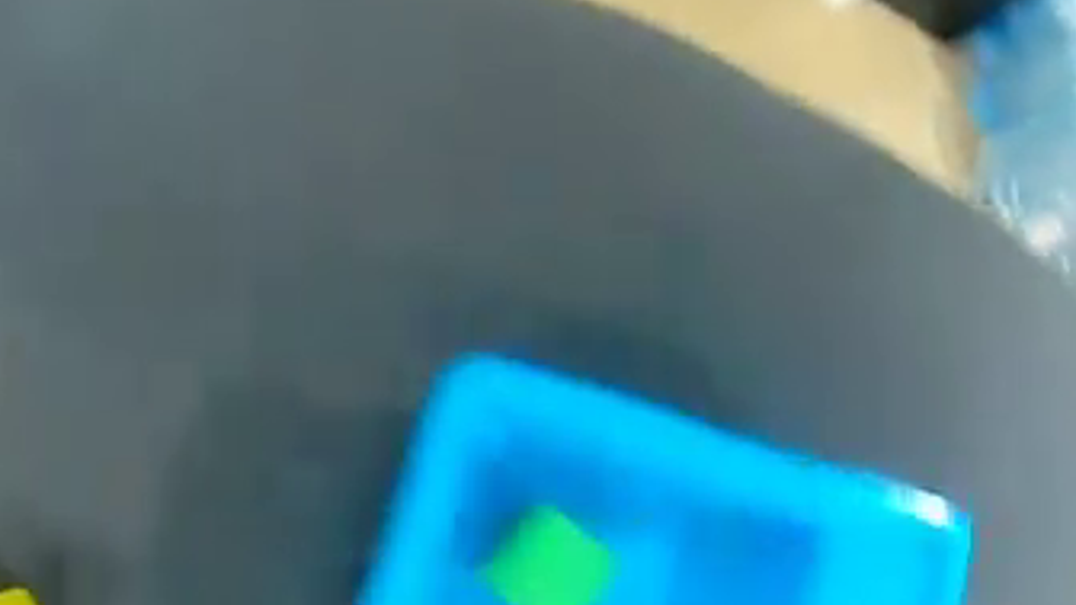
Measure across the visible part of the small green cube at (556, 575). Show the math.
Actual span ≈ 3.2 cm
Edge pixels: (507, 536), (592, 604)
Apparent span = √((592 - 507)² + (604 - 536)²) = 109 px
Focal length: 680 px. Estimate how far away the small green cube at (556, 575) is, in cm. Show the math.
Depth = focal length · actual span / apparent span = 680 · 3.2 / 109 = 20.0 cm
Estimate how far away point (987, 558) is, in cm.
26.8
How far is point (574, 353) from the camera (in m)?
0.23
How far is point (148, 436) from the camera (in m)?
0.20
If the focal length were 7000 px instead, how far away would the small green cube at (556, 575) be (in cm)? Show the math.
Depth = focal length · actual span / apparent span = 7000 · 3.2 / 109 = 205.5 cm
